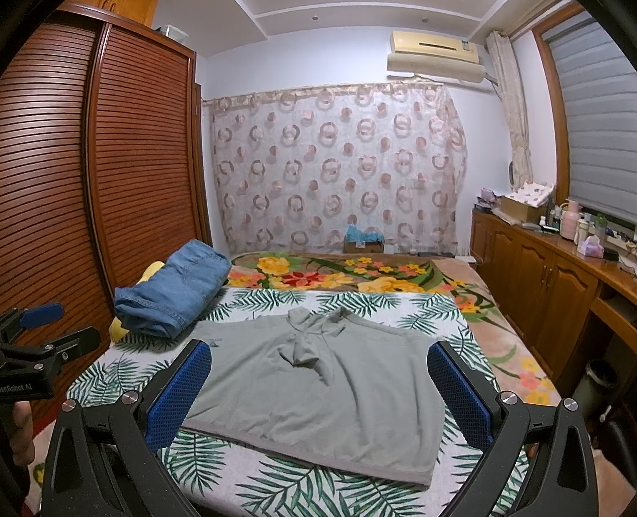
Estimate depth: the crotch at pixel (307,350). In meters, please. Round it. Leave out the unit. 0.3
The spot at pixel (254,143) is less than 0.9 metres from camera, true? Reply YES or NO. NO
how far away is the spot at pixel (361,164) from the camera in this shot
In meters, please. Round it. Leave out the unit. 2.1
Estimate how far from the lens the spot at pixel (332,396) is. In meters, please. Round it. Leave out the unit. 0.2
Distance of the spot at pixel (357,99) from the lens (meters)? Round it. Leave out the unit. 1.9
